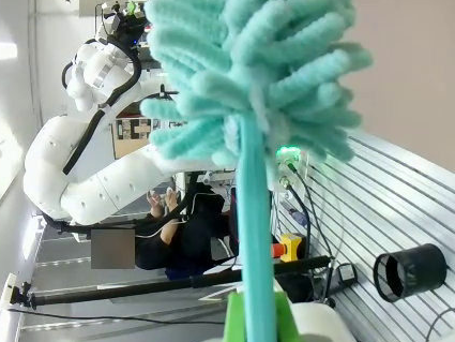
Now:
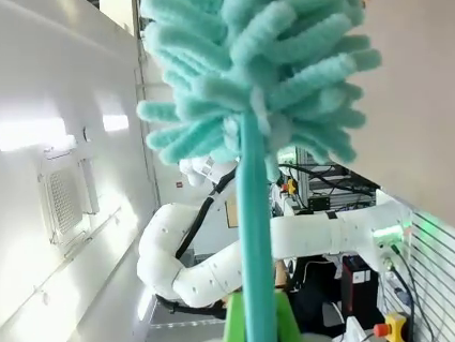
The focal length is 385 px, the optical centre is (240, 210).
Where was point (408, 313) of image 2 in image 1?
[303, 234]
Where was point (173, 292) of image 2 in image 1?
[62, 209]
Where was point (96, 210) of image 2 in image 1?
out of view
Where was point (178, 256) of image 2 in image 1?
[66, 172]
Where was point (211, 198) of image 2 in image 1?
[102, 111]
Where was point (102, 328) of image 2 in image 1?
out of view
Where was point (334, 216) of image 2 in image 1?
hidden
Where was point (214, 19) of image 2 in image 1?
moved
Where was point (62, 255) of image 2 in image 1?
out of view
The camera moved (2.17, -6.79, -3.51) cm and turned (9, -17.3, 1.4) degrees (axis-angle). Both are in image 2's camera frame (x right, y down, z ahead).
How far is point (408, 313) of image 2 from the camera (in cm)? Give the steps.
In image 1: (303, 234)
Lens distortion: too large to triangulate
Depth ≈ 95.9 cm
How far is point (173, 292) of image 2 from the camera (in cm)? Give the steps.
In image 1: (62, 209)
Lens distortion: too large to triangulate
Depth ≈ 100.3 cm
